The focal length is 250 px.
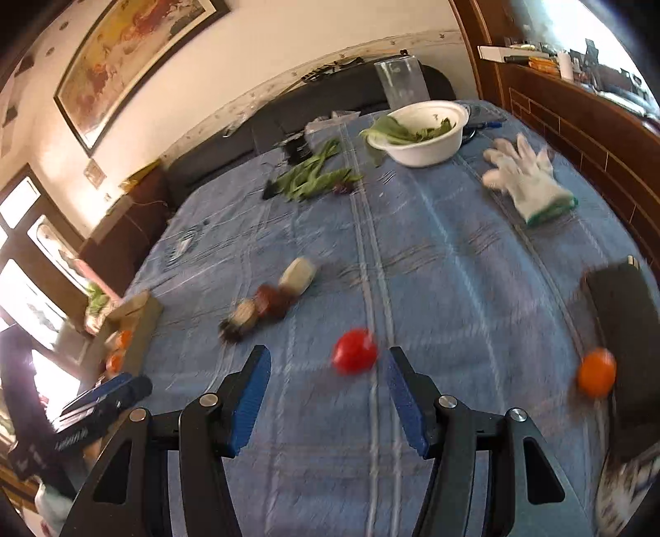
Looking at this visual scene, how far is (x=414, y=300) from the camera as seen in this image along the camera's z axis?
0.191 meters

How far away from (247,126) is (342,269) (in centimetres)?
134.4

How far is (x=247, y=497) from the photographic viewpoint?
0.136 meters

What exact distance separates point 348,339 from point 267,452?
0.356 ft

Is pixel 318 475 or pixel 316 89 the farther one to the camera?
pixel 316 89

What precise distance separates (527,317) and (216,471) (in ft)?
0.633

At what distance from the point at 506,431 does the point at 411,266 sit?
171mm

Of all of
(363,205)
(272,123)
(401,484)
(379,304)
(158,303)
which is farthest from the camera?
(272,123)

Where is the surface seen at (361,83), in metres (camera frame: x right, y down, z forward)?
(0.175, -0.985, 0.945)

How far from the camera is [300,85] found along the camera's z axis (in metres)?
1.080

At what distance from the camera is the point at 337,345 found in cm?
17.3

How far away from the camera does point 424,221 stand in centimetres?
23.6

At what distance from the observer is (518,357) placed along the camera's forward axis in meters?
0.128

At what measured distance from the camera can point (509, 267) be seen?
163 mm

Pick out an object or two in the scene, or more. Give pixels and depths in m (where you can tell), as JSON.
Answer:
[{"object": "clear jar", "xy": [398, 81]}, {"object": "black phone", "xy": [623, 302]}, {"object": "white glove", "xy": [528, 182], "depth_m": 0.182}, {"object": "red tomato", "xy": [355, 351], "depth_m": 0.163}, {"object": "small orange", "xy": [596, 372]}]

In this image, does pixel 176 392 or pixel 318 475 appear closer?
pixel 318 475

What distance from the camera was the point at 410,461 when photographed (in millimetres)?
121

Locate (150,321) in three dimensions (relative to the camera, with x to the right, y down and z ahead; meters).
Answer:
(-0.271, 0.057, 0.322)
